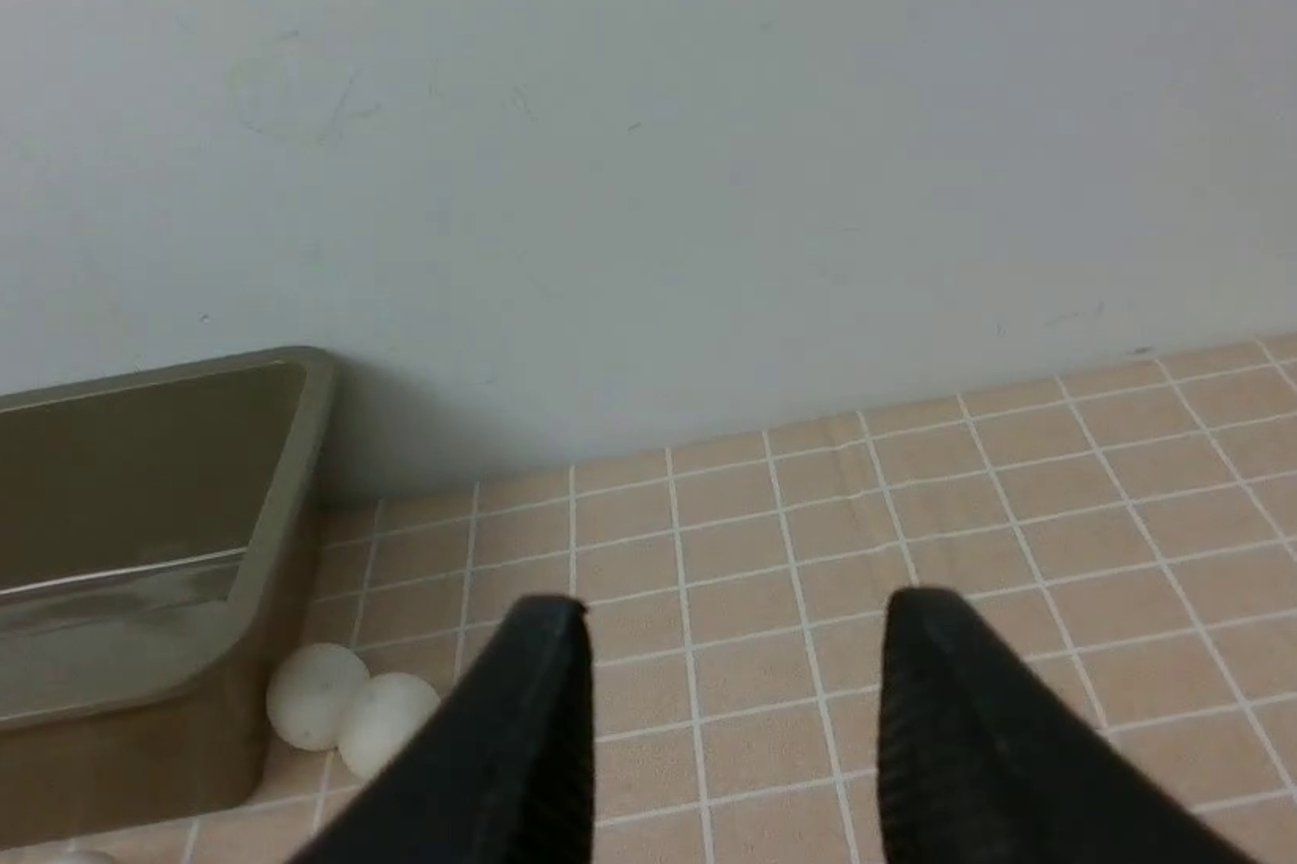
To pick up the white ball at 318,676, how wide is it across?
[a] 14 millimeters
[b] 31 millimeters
b
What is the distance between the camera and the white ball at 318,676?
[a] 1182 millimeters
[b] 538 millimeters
b
